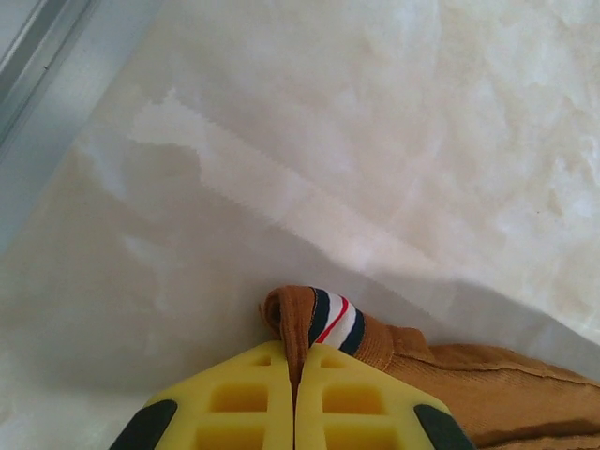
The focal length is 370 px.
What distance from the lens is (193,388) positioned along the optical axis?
6.8 centimetres

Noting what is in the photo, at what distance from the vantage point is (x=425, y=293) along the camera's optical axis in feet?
0.40

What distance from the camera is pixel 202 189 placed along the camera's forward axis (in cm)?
9.0

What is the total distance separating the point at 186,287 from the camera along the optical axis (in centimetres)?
9.1

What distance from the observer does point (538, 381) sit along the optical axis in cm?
13.9

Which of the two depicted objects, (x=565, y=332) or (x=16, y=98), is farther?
(x=565, y=332)

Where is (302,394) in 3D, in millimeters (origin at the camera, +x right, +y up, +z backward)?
(2, -30, -66)

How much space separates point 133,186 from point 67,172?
0.044 ft

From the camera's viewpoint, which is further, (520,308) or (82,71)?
(520,308)

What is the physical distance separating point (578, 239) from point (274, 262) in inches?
5.21

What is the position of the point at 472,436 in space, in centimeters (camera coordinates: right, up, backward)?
(6.5, -7.6, -13.3)

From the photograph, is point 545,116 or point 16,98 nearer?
point 16,98

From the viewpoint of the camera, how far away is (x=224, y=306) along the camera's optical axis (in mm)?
95

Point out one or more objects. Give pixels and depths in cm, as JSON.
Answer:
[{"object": "waistband", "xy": [322, 323], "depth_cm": 9.7}]

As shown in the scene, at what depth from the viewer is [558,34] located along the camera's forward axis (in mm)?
133

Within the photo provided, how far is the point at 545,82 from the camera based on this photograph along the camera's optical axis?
0.13m

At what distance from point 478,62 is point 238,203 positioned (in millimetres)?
93

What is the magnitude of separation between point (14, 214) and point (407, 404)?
88 millimetres
